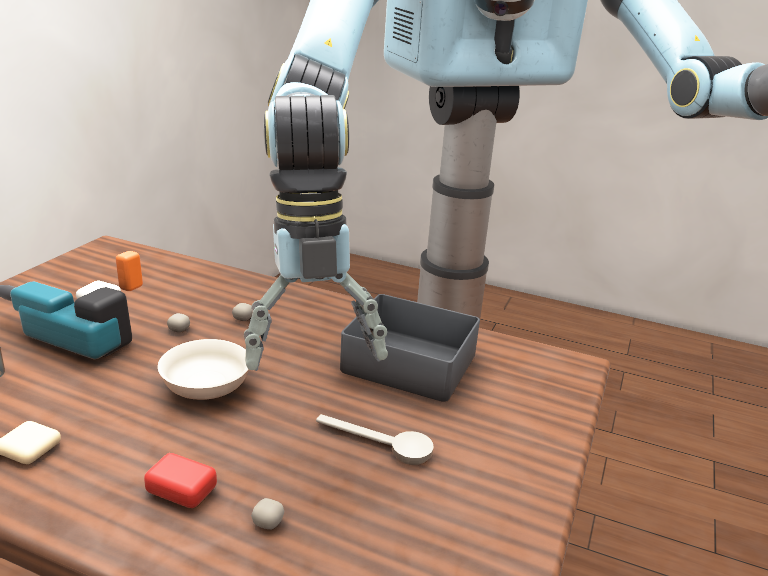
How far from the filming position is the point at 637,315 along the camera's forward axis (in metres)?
2.900

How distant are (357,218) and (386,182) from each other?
9.24 inches

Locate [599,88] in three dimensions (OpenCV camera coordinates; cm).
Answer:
(80.0, -74.0, 261.8)

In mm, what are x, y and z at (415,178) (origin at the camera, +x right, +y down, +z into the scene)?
(136, -472, 3045)

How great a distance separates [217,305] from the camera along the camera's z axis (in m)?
1.063

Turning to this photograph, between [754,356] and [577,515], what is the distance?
126.0cm

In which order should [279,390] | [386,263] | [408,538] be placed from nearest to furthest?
[408,538]
[279,390]
[386,263]

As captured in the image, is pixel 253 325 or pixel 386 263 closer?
pixel 253 325

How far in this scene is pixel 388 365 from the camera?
88.1 centimetres

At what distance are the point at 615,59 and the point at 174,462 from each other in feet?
7.721

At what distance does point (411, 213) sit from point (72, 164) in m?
1.574

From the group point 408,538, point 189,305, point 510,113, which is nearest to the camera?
point 408,538

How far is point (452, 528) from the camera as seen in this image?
686 mm

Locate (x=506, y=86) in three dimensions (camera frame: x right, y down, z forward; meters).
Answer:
(0.225, -0.370, 1.297)

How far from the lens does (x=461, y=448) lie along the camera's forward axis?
2.611ft

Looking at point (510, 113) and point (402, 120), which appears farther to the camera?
point (402, 120)

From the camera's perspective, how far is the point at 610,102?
2.623 m

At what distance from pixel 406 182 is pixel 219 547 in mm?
2533

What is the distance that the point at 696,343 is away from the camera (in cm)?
274.3

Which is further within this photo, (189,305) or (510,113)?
(510,113)

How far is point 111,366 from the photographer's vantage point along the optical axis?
2.951 ft

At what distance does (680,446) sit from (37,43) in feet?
6.837

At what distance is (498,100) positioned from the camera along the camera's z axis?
129.5 centimetres
